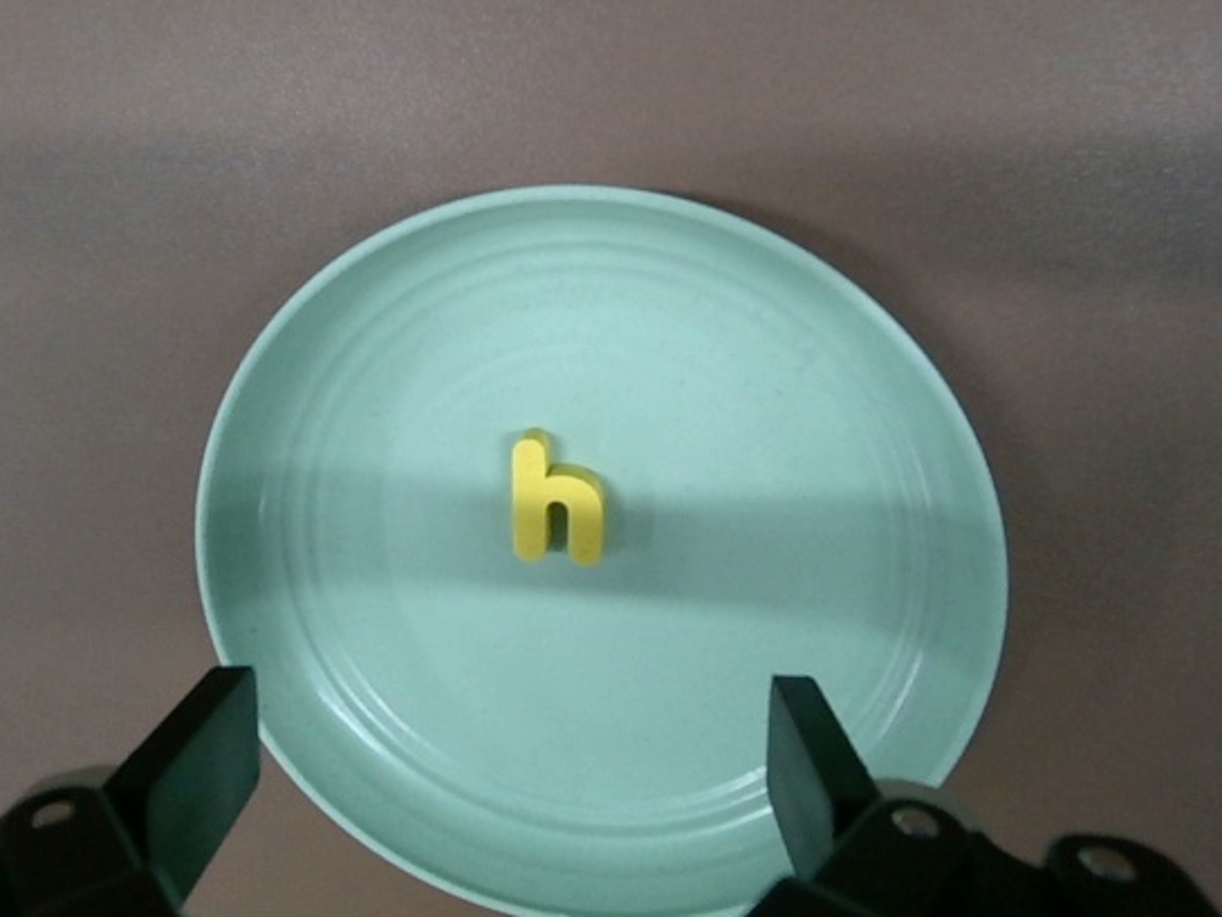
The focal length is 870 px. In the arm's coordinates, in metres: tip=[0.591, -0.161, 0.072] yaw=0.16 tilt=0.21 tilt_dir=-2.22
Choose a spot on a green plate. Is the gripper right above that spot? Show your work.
Green plate: pixel (830, 424)
Spot straight below the gripper: (572, 556)
Offset right in the picture ≈ 0.065 m
Offset up in the picture ≈ 0.039 m
Picture right, in the arm's axes = (cos(yaw), sin(yaw)) = (cos(0.16), sin(0.16)) = (0.987, 0.159)
Picture up, in the arm's axes = (-sin(yaw), cos(yaw)) = (-0.159, 0.987)
Move = offset right × picture right + offset up × picture up = 0.065 × (0.987, 0.159) + 0.039 × (-0.159, 0.987) = (0.058, 0.049) m
Target = tip + move = (0.591, -0.161) + (0.058, 0.049) = (0.649, -0.112) m
Length of the move = √(0.058² + 0.049²) = 0.076 m
Lined up (within 0.02 m)? 0.076 ≥ 0.02, so no
